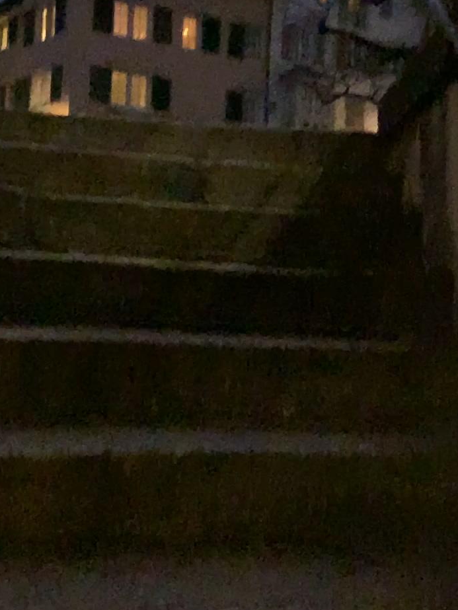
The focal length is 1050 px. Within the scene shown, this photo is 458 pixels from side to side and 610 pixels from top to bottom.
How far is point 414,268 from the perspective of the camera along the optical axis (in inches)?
108

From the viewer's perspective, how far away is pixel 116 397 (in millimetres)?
2130

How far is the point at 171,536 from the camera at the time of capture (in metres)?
1.83

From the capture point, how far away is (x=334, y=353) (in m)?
2.39

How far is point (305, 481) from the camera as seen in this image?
6.27ft

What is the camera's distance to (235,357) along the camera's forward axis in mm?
2325

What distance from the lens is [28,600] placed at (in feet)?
5.23

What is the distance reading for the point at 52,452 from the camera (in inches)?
70.0
